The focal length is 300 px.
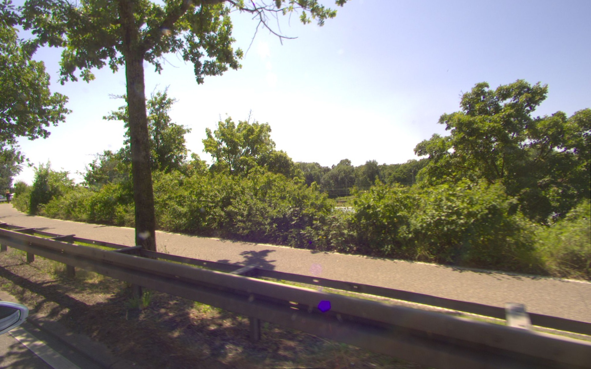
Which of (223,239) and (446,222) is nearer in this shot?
(446,222)

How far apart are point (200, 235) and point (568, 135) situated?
10.4 metres

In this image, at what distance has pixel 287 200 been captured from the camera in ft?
29.8

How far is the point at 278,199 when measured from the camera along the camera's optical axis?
7.72 metres

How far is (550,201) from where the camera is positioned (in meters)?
7.99

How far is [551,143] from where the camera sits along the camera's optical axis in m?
8.71

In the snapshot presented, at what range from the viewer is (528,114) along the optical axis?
10.7 metres

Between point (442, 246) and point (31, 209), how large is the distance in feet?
85.8

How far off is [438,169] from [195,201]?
8152 millimetres

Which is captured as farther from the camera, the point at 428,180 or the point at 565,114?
the point at 428,180

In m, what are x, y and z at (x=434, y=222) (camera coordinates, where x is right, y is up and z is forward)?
(2.39, -0.54, 5.19)

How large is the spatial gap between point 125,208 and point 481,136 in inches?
497

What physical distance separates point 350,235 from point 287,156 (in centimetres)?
604

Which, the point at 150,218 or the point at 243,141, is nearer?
the point at 150,218

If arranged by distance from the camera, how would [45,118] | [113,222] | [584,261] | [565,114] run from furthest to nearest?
1. [45,118]
2. [113,222]
3. [565,114]
4. [584,261]

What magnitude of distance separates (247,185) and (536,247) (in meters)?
6.38

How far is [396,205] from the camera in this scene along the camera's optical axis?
593cm

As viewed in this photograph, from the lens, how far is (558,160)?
886 centimetres

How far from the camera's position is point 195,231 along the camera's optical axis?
8892 mm

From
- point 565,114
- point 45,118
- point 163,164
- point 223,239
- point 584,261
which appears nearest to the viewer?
point 584,261

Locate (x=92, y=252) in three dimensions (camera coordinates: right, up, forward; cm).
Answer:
(-449, -132, 668)

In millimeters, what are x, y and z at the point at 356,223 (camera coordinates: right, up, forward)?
(1248, -654, 6221)

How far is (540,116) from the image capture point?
33.6 feet
